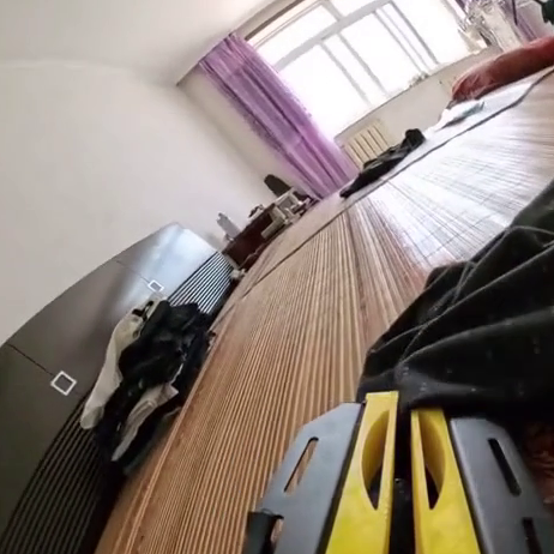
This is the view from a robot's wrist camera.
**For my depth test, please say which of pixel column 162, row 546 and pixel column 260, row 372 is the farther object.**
pixel column 260, row 372

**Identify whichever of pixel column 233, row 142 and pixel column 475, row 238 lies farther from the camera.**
pixel column 233, row 142

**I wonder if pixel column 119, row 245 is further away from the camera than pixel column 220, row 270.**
nope

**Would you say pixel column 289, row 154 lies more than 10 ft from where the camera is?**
yep

